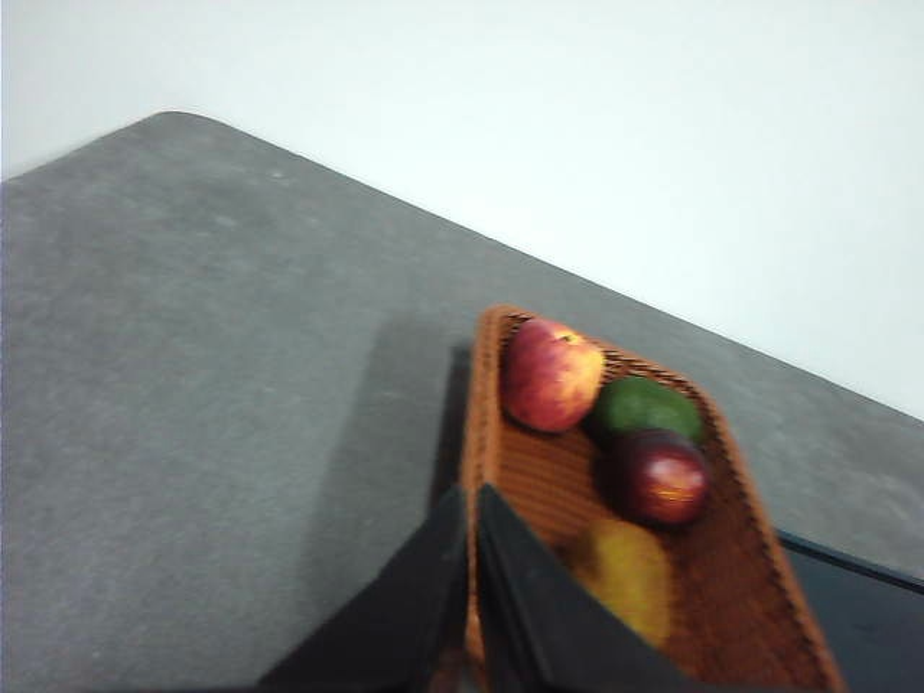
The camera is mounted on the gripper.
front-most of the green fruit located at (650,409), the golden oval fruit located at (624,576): The golden oval fruit.
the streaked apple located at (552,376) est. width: 68 mm.
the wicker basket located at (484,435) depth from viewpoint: 350 mm.
